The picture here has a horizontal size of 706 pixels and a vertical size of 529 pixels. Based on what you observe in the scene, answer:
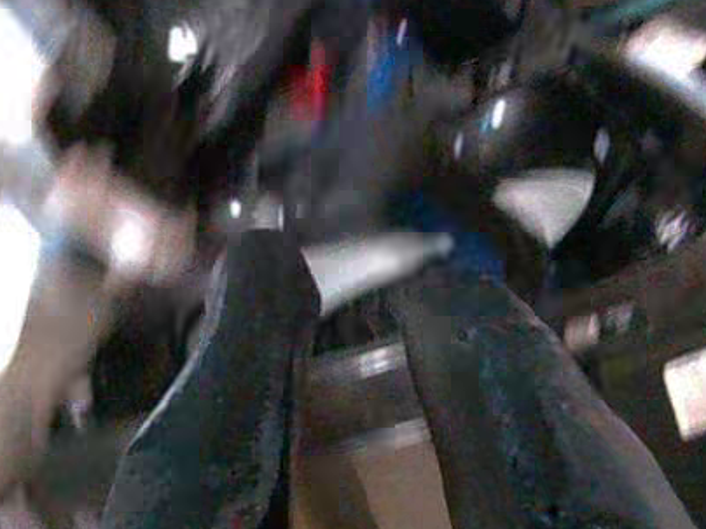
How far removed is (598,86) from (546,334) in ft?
2.056

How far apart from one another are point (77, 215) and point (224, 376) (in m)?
0.170

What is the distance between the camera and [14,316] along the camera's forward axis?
227 millimetres

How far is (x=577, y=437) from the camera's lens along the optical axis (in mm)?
62

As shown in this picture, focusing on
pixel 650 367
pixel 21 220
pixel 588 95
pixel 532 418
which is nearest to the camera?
pixel 532 418

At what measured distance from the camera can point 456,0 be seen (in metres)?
0.679

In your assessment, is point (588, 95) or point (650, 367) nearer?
point (650, 367)

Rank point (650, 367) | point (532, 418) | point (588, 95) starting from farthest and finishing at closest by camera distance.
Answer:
point (588, 95) > point (650, 367) > point (532, 418)

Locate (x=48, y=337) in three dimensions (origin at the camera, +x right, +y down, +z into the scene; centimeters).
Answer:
(-10.4, 2.5, 23.5)

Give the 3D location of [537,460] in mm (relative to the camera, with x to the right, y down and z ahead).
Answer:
(16, 17, 62)

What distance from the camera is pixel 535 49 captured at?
68.0 cm

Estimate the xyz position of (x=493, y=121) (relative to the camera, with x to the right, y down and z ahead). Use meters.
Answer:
(0.137, -0.140, 0.697)

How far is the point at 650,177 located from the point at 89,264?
0.423 metres

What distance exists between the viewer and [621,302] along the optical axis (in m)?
0.408

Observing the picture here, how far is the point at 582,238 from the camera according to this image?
1.822 ft

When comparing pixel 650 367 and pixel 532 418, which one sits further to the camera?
pixel 650 367

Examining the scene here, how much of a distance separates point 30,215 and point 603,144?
0.513 metres

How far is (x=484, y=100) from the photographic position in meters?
0.698

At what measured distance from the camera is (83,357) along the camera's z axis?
249mm

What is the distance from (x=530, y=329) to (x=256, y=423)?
3.2 centimetres

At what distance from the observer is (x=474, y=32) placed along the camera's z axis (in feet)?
2.238

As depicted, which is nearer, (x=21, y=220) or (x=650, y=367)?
(x=21, y=220)

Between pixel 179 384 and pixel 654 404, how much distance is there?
1.295 ft
